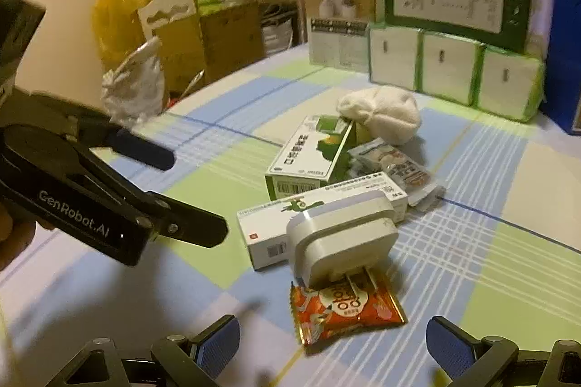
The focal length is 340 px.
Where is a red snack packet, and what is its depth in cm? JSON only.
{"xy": [346, 311], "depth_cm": 19.1}
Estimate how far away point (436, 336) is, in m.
0.12
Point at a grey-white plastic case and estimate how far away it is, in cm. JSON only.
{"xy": [346, 234], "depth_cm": 18.2}
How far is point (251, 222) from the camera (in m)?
0.23
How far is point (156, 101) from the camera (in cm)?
100.1
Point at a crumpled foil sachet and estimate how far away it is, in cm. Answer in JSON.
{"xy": [396, 166], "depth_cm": 28.3}
